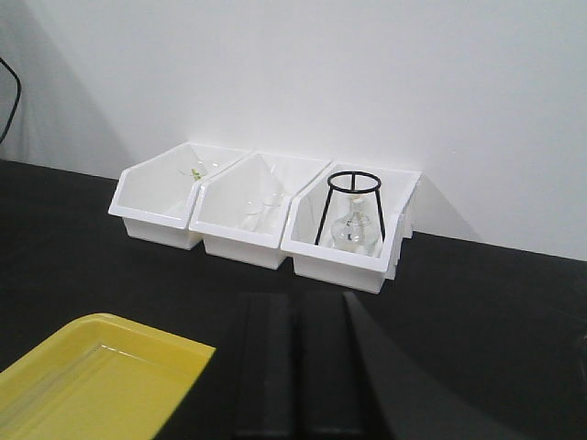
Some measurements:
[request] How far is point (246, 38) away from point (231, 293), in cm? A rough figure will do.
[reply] I get 44 centimeters.
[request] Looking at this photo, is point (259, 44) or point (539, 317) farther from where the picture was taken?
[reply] Looks like point (259, 44).
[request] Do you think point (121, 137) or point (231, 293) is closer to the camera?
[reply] Point (231, 293), I think.
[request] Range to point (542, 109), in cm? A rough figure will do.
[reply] Maybe 65 centimeters.
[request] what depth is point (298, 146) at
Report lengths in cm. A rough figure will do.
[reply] The depth is 83 centimeters.
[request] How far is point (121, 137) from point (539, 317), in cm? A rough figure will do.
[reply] About 86 centimeters apart.
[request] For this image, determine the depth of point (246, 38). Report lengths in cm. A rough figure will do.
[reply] Around 79 centimeters.
